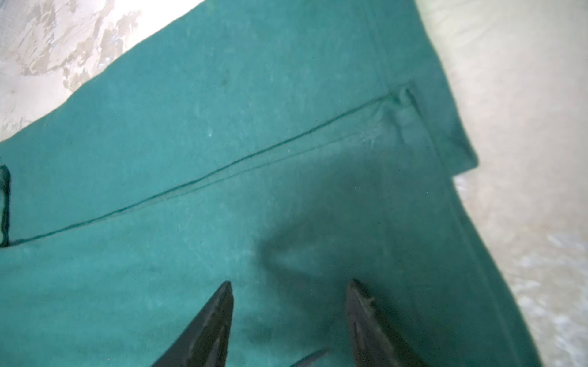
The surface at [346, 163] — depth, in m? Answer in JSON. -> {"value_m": 0.104}
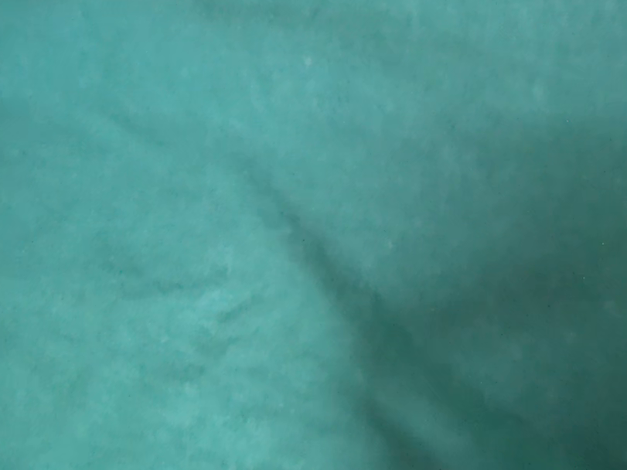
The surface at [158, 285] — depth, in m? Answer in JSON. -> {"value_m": 0.165}
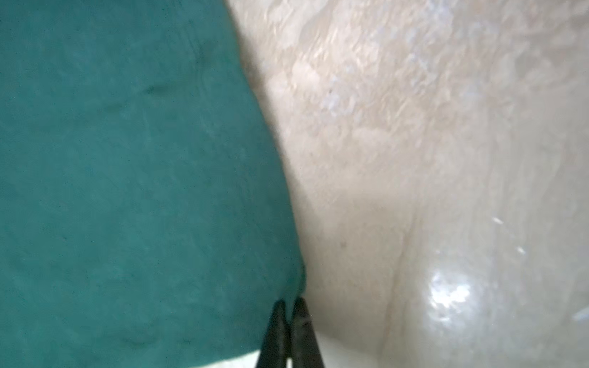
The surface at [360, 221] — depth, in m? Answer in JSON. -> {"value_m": 0.090}
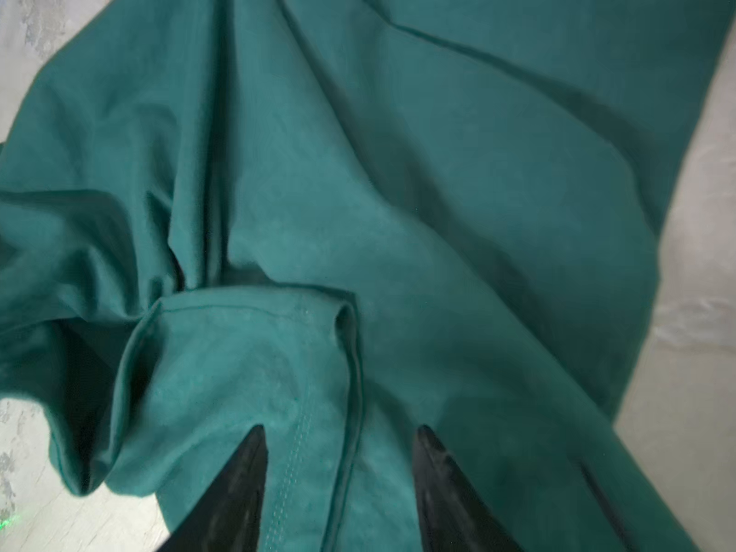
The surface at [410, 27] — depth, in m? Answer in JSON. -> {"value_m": 0.124}
